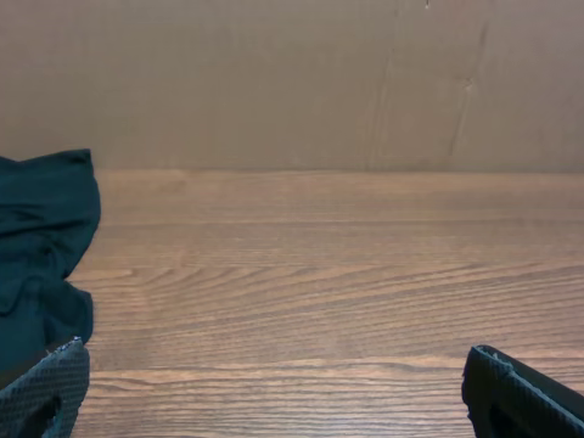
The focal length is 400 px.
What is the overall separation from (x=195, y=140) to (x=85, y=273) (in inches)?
10.84

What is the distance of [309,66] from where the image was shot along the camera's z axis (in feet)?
1.810

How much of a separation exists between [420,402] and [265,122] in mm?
428

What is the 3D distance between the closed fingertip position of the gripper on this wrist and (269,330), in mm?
241

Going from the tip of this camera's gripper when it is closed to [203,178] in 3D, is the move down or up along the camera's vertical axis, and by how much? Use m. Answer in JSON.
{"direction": "up", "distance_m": 0.094}

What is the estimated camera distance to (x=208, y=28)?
1.663 ft

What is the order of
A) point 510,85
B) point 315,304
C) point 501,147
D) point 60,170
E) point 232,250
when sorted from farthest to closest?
point 501,147, point 510,85, point 60,170, point 232,250, point 315,304

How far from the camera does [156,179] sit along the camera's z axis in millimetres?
561

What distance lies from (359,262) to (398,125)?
29.1cm

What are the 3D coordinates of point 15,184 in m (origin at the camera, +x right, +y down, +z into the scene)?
(-0.340, -0.042, 0.470)

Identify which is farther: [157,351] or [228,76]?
[228,76]

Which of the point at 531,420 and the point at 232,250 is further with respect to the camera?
the point at 232,250

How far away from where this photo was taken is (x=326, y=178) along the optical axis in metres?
0.608

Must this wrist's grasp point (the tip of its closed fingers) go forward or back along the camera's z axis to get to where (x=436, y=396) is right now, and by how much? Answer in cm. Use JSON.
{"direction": "forward", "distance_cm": 19.1}

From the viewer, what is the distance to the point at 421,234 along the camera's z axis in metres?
0.485

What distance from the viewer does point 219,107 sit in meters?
0.563

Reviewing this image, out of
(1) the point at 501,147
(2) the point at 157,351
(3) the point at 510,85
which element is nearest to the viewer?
(2) the point at 157,351

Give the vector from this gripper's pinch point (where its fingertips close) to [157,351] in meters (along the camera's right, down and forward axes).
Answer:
(-0.100, 0.068, 0.205)

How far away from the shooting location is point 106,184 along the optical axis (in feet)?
1.765

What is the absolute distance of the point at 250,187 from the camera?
55.9 centimetres

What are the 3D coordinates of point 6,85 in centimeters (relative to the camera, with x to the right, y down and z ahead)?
(-37.7, -17.6, 50.5)

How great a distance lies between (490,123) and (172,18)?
0.507 metres

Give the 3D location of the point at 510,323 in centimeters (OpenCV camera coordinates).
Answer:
(19.6, 9.4, 35.9)

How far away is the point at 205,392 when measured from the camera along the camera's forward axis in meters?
0.272

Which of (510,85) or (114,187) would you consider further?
(510,85)

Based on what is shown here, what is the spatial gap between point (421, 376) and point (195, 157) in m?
0.440

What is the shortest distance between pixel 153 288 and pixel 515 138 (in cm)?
62.0
